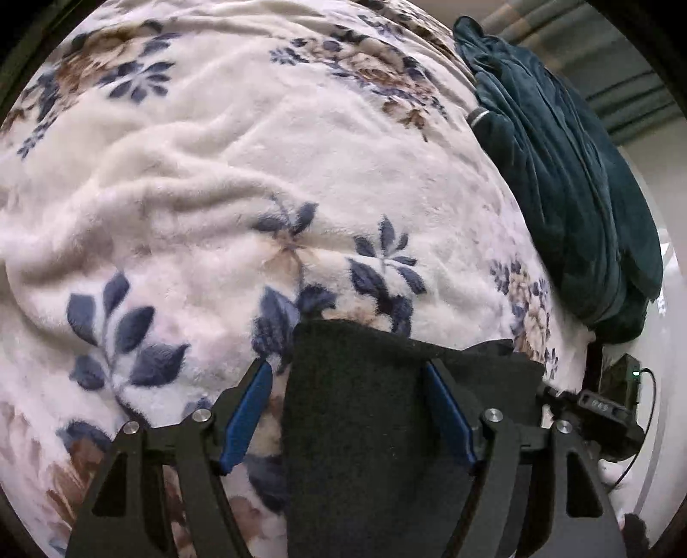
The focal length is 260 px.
Operator: Find the floral fleece blanket. Give the pixel, then the depth in centimeters. Write 'NOT_FOUND' for anything that's not in the picture.
Robot: x=223, y=180, 12 cm
Operator: Give the pixel coordinates of the small black knit garment. Write 'NOT_FOUND' for anything that's not in the picture.
Robot: x=360, y=412
